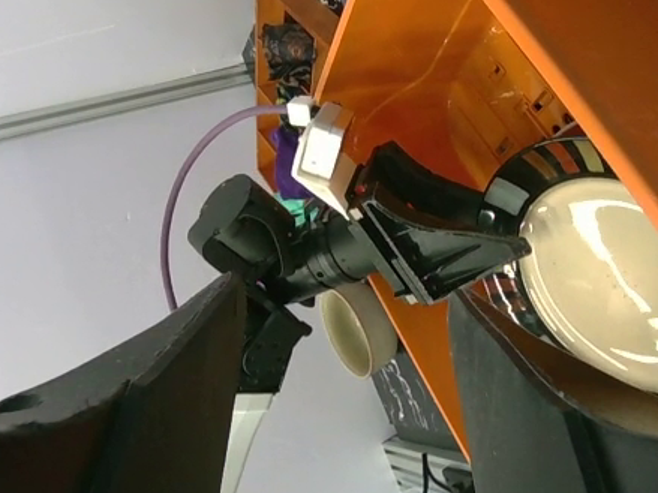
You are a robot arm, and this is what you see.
- Does the bin seen at (x=610, y=42) appear on the right-hand side relative to the gripper?
= yes
- What's the depth to the plate seen at (x=610, y=282)? In cm, please. Leave out the unit.
= 41
- Tell me if the plate seen at (x=610, y=282) is further right than the fingers.
= yes
- Along the gripper's pointing direction, how far is the fingertip plane from the bin seen at (x=610, y=42)? In cm, please. Leave out the unit.
= 18
